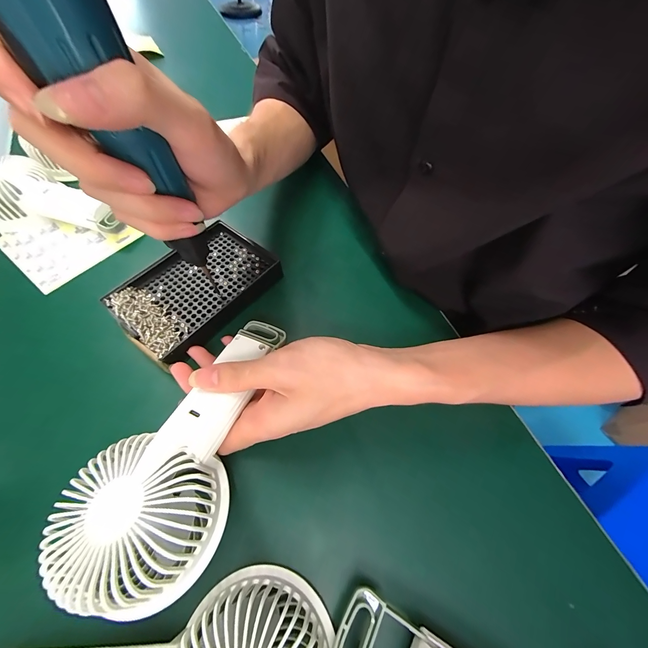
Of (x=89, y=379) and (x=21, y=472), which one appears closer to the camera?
(x=21, y=472)

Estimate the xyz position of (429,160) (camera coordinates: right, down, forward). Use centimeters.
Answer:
(7.6, -11.7, 20.4)

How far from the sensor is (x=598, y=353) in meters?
0.203

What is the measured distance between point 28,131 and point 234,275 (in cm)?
16.4

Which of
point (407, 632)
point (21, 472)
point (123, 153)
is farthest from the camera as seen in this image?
point (21, 472)

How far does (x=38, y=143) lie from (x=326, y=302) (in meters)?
0.212

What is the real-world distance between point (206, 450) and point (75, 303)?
0.224 m

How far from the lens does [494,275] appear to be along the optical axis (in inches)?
8.65

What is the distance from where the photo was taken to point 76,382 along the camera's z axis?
0.246m

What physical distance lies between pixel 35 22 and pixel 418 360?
229 mm

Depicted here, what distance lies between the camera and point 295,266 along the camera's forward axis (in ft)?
1.015

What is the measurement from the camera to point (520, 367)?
0.201 meters

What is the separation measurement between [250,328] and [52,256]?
0.813 ft

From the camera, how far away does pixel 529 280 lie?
0.197 metres

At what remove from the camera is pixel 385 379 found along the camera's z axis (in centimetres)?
17.7

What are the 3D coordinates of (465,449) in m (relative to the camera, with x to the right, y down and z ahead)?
(0.120, 0.107, 0.241)

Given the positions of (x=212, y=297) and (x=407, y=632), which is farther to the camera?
(x=212, y=297)

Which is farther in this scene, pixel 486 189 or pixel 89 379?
pixel 89 379

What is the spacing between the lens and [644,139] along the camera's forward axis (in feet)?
0.393

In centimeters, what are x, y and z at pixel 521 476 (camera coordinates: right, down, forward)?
(15.7, 12.1, 22.6)

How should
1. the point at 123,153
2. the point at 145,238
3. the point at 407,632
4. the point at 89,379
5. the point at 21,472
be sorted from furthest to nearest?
the point at 145,238 → the point at 89,379 → the point at 21,472 → the point at 407,632 → the point at 123,153

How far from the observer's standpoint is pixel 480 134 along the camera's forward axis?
0.172 meters

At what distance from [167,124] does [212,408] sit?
158mm
